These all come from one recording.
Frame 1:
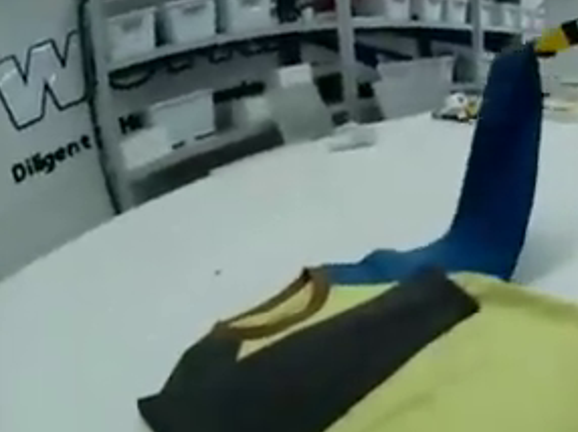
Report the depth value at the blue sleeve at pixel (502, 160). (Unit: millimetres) 423 millimeters
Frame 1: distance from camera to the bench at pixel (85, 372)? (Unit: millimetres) 433 millimeters
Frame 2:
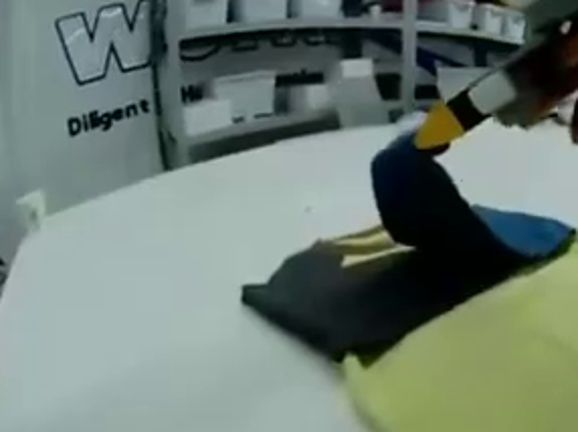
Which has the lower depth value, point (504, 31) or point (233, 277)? Point (233, 277)
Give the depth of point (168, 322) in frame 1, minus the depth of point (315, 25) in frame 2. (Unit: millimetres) -1797 millimeters
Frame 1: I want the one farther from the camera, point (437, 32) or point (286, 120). Point (437, 32)
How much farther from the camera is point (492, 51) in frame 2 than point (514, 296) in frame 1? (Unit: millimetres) 3350 millimeters
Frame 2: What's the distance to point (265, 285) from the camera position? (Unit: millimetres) 398 millimeters
